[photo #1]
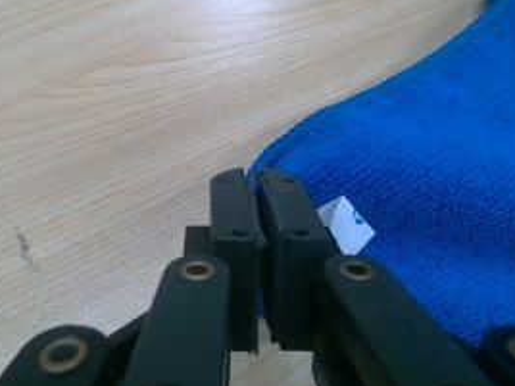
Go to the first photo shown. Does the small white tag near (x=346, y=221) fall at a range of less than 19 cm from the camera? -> Yes
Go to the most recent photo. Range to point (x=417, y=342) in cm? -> Around 6 cm
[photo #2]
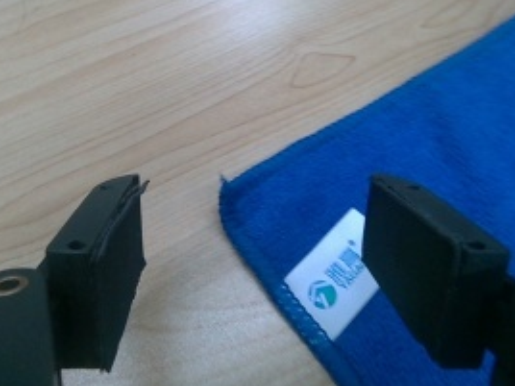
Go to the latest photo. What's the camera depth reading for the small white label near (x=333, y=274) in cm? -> Around 13 cm
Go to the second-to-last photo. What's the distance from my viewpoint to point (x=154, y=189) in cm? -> Around 15 cm
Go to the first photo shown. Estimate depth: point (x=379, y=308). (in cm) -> Around 6 cm
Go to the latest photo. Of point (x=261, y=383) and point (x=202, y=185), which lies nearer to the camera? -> Point (x=261, y=383)
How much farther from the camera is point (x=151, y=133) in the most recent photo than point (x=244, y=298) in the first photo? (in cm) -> 7 cm
